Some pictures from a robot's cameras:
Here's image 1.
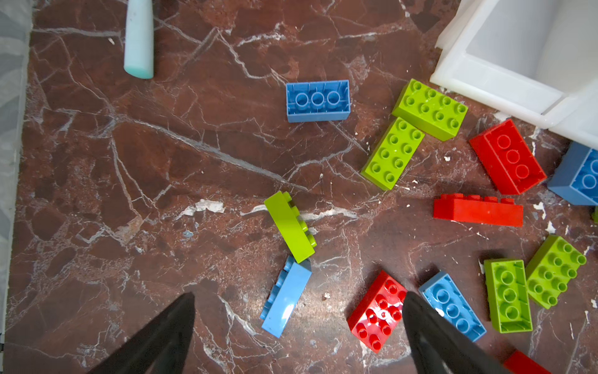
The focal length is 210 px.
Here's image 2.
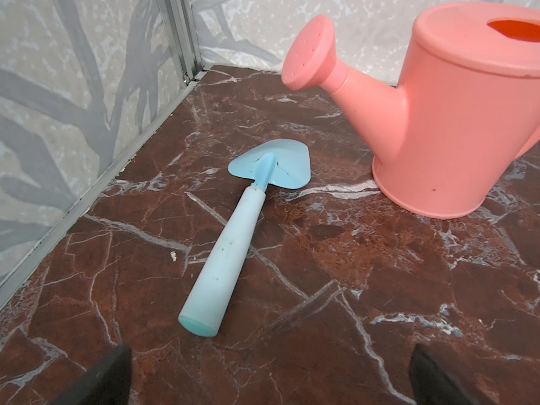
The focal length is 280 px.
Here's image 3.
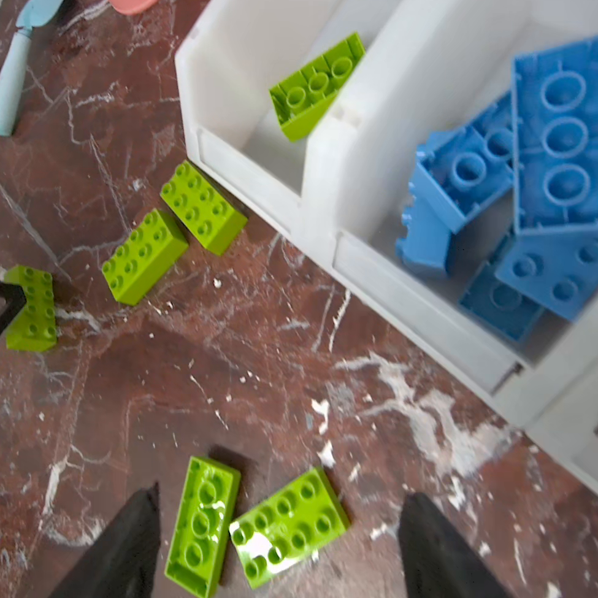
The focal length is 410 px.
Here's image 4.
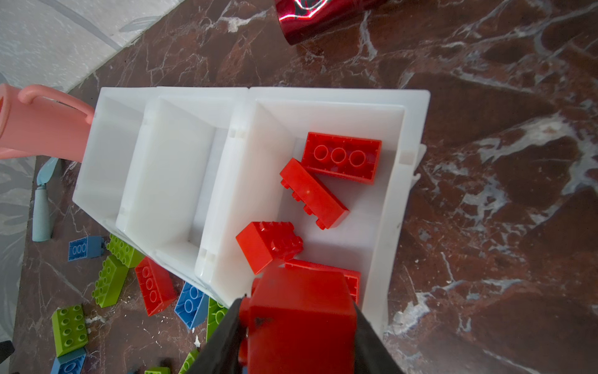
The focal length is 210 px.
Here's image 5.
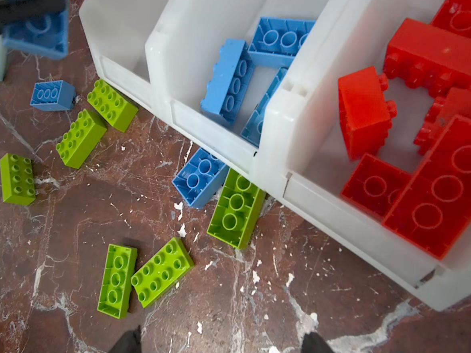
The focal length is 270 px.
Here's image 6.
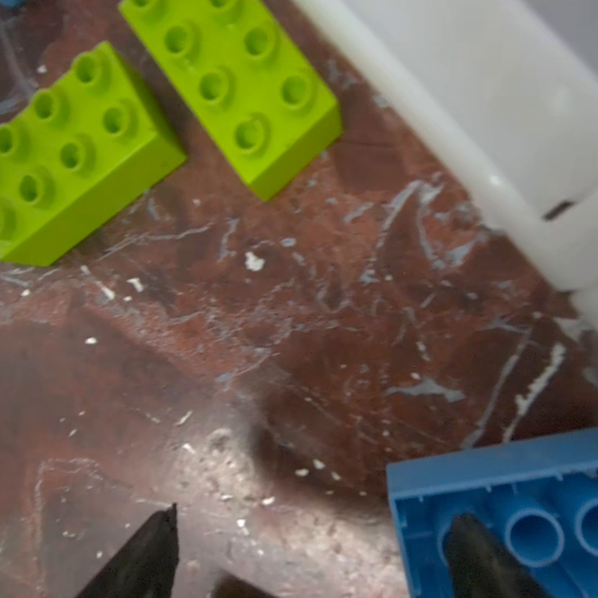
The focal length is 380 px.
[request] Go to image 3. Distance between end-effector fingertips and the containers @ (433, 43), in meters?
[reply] around 0.177 m
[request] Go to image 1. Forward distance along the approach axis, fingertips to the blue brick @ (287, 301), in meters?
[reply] around 0.068 m
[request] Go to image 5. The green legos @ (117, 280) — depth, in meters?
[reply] around 0.282 m
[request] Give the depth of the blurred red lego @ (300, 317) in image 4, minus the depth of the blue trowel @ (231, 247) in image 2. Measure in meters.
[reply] -0.120 m
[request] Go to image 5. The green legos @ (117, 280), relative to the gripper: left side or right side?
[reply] left
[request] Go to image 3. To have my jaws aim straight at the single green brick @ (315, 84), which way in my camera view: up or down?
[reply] up
